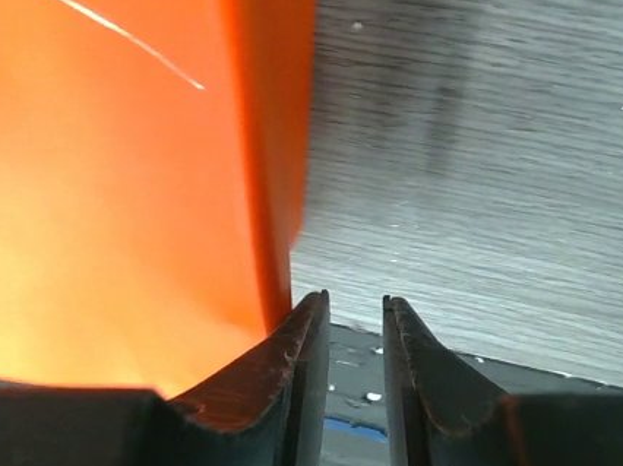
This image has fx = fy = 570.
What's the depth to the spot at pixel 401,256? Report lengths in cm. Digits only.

17.8

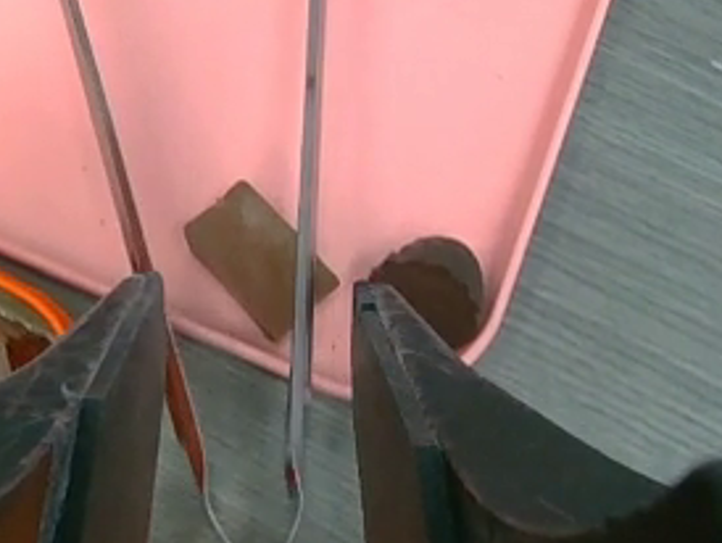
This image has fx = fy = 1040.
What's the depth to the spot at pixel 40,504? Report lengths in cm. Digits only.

7.2

